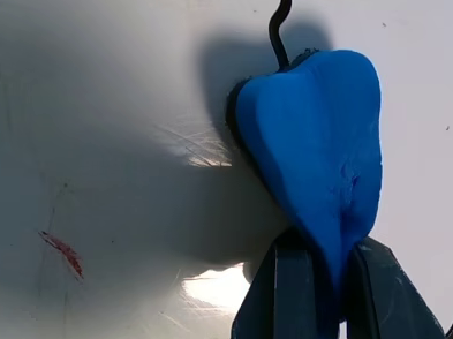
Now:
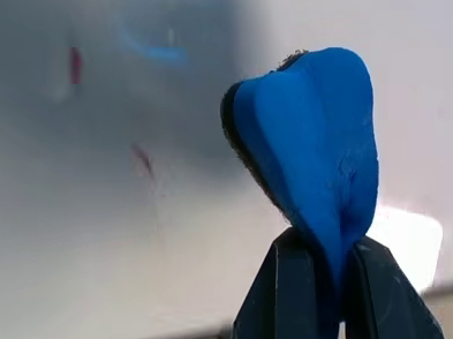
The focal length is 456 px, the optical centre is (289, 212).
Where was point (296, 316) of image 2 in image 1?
on the gripper
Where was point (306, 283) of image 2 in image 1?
on the gripper
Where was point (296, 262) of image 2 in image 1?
on the gripper
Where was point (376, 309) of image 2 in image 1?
on the gripper
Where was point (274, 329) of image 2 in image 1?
on the gripper
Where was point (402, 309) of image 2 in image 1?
on the gripper
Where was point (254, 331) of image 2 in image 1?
on the gripper
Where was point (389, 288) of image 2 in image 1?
on the gripper
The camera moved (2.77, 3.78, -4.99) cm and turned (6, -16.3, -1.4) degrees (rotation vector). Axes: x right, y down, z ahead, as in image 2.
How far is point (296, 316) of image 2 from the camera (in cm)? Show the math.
In image 1: it moves with the camera, so can't triangulate
Depth ≈ 8.7 cm
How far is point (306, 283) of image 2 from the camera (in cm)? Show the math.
In image 1: it moves with the camera, so can't triangulate
Depth ≈ 9.5 cm
